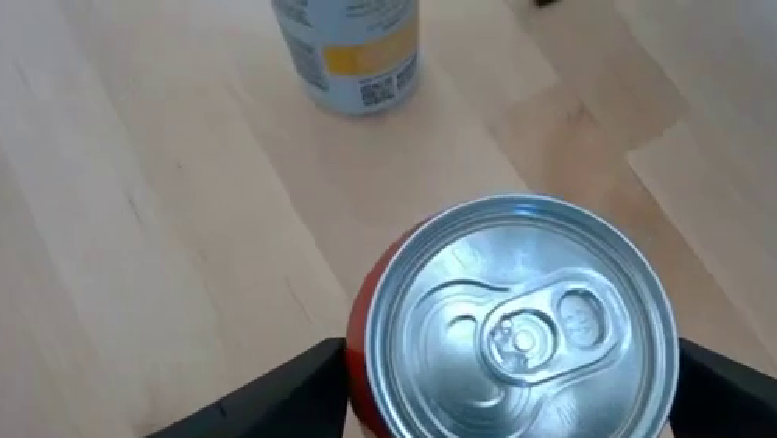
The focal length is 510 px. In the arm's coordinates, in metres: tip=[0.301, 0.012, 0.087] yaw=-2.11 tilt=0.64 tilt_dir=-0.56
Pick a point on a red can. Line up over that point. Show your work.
Red can: pixel (511, 351)
Where the gripper would land: (509, 363)
Gap right in the picture ≈ -0.002 m
Gap up in the picture ≈ -0.001 m
Picture right, in the arm's axes = (cos(yaw), sin(yaw)) = (cos(-2.11), sin(-2.11)) = (-0.513, -0.858)
Picture up, in the arm's axes = (-sin(yaw), cos(yaw)) = (0.858, -0.513)
Move = gap right × picture right + gap up × picture up = -0.002 × (-0.513, -0.858) + (-0.001) × (0.858, -0.513) = (0.000, 0.002) m
New position = tip + move = (0.301, 0.012) + (0.000, 0.002) = (0.301, 0.014) m
Distance to move = √(0.000² + 0.002²) = 0.002 m
Already lined up (within 0.02 m)? 0.002 < 0.02, so yes
